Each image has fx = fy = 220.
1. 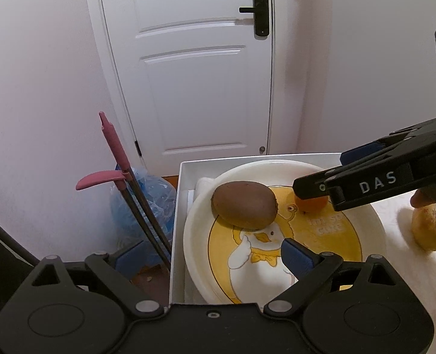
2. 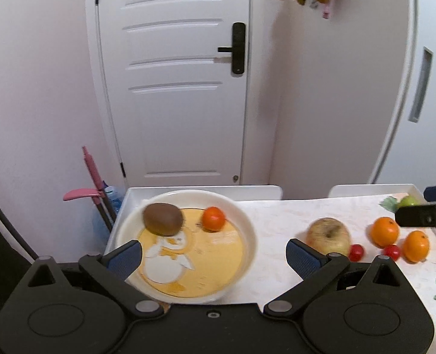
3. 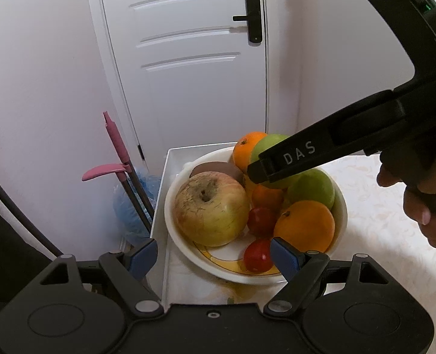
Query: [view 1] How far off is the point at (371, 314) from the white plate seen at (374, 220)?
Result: It's about 0.189m.
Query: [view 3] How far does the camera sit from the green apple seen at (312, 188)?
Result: I'd say 0.217m.
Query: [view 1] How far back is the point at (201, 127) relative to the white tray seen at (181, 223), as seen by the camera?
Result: 1.013m.
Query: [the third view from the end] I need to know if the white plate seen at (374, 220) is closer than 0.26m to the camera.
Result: Yes
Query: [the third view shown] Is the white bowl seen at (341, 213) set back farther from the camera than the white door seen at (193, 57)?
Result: No
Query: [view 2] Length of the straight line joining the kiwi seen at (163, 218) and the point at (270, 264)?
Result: About 0.172m, straight-line.
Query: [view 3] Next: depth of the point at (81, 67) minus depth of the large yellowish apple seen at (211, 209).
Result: 0.569m more distance.
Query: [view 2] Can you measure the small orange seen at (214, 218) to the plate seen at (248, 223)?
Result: About 0.052m, straight-line.
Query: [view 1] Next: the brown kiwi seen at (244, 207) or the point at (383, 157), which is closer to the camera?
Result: I'd say the point at (383, 157).
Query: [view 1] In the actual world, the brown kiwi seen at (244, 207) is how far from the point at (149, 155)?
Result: Roughly 1.197m in a straight line.
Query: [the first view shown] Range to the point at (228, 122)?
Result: It's about 1.207m away.
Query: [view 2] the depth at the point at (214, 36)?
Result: I'd estimate 0.957m.
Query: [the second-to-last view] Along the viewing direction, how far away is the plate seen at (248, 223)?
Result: I'd estimate 0.329m.
